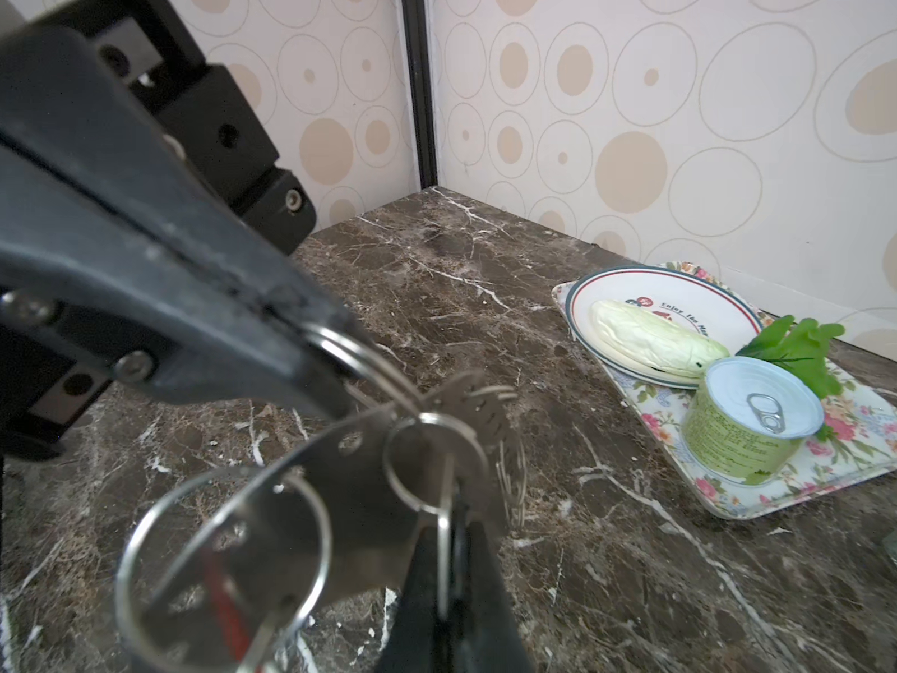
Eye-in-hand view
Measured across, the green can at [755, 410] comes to 9.4 centimeters.
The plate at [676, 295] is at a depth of 45.9 centimeters.
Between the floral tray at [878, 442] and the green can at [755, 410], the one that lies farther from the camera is the floral tray.
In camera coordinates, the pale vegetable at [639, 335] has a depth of 36.6 centimeters.
